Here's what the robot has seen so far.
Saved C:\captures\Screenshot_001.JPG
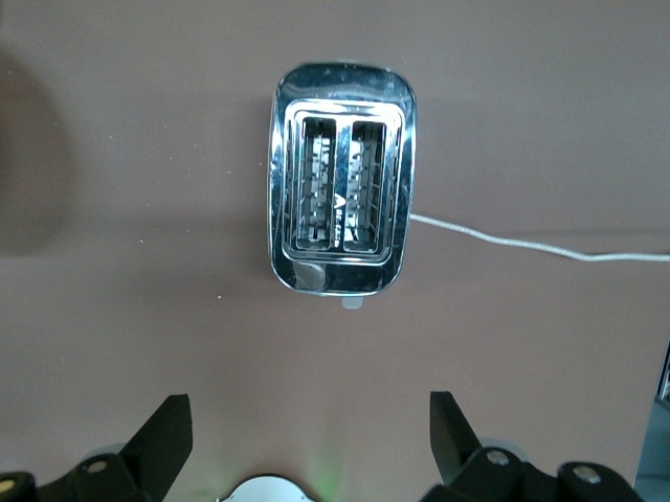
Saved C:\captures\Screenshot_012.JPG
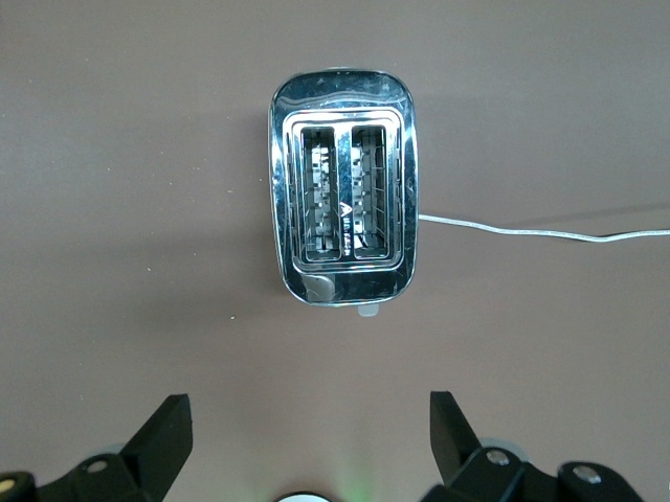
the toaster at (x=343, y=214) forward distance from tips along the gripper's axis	27 cm
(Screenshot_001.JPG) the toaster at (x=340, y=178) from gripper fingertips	30 cm
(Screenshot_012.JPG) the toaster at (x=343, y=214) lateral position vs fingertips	2 cm to the right
